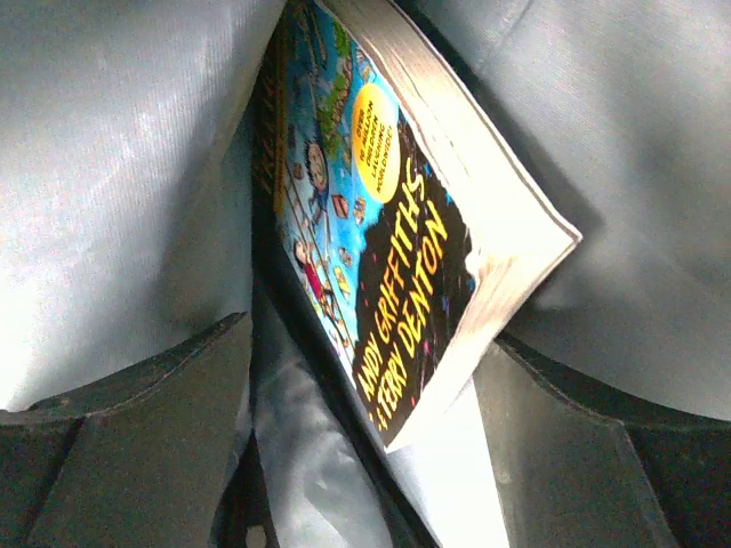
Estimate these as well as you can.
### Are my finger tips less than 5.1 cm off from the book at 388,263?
yes

